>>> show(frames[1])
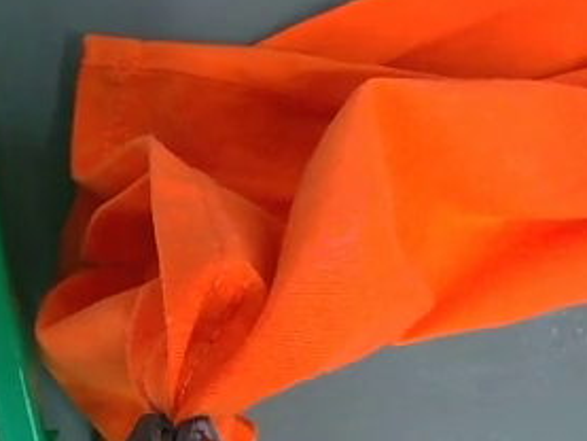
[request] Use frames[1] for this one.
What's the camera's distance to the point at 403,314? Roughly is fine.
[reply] 22cm
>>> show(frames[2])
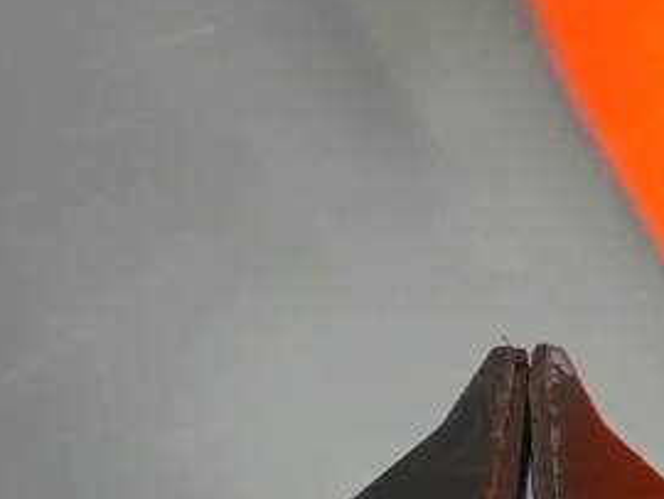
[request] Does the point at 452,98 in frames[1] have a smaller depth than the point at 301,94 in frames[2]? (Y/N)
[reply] N
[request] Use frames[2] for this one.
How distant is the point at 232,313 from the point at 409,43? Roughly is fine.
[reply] 7cm
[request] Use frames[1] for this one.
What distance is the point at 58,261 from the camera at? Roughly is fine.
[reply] 28cm
